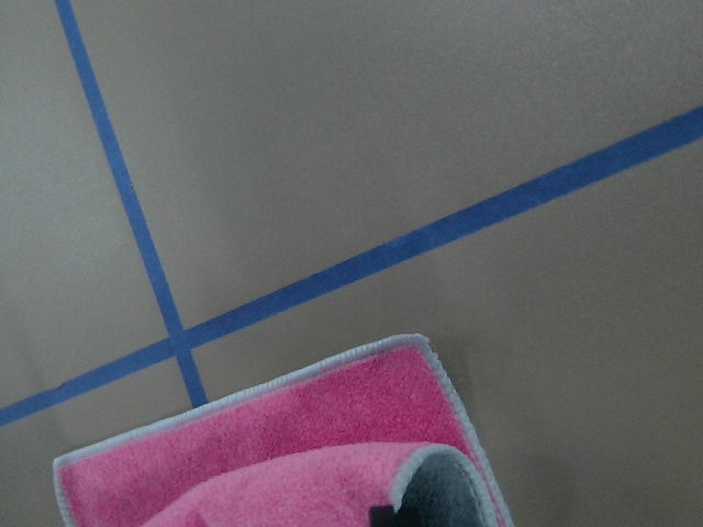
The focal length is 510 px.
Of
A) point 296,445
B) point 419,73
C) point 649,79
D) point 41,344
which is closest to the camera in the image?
point 649,79

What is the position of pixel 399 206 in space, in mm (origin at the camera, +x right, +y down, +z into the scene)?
(20, -23, 212)

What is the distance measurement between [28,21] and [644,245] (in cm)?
33.9

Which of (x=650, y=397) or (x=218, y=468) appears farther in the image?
(x=218, y=468)

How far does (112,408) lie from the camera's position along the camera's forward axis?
0.276m

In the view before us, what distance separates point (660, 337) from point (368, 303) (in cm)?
11.0

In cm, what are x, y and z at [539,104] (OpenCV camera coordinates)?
(7.0, -5.9, 19.0)

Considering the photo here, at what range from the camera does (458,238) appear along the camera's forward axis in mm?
203

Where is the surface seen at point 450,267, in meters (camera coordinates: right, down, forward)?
(0.040, 0.002, 0.205)

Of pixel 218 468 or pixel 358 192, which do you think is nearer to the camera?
pixel 358 192

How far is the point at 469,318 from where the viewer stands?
0.665ft

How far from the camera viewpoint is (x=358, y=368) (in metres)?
0.219

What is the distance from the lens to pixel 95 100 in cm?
27.3

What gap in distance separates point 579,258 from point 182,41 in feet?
0.686

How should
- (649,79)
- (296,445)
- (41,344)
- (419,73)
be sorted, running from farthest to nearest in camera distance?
(41,344) → (296,445) → (419,73) → (649,79)

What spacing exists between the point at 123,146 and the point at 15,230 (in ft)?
0.315

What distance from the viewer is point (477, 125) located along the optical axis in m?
0.199

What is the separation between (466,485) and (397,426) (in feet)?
0.133

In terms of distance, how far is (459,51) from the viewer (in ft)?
0.657

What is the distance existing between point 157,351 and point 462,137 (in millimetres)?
184

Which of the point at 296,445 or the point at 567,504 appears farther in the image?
the point at 296,445

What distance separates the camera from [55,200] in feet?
0.942

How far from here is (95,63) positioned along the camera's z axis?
0.273 m
